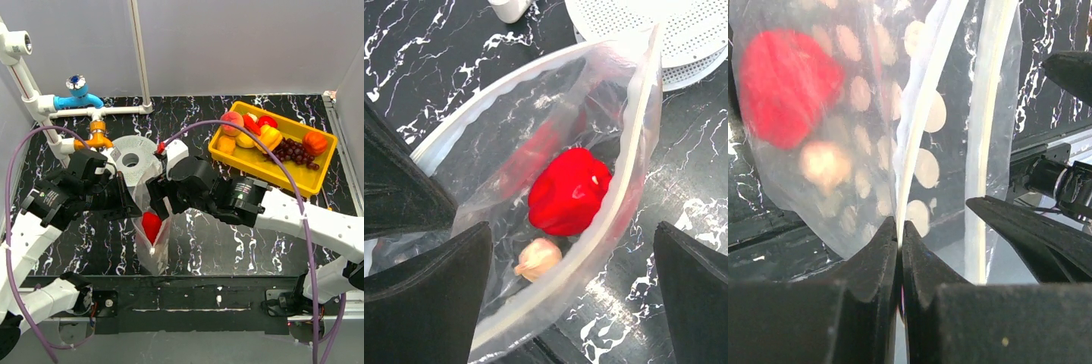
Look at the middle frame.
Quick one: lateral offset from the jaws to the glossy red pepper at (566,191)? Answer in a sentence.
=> The horizontal offset in the image from the tool tip to the glossy red pepper at (566,191) is 0.5 cm left.
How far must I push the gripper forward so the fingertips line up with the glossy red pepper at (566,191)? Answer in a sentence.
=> Looking down the gripper's axis, the fingertips are behind the glossy red pepper at (566,191) by 11.4 cm.
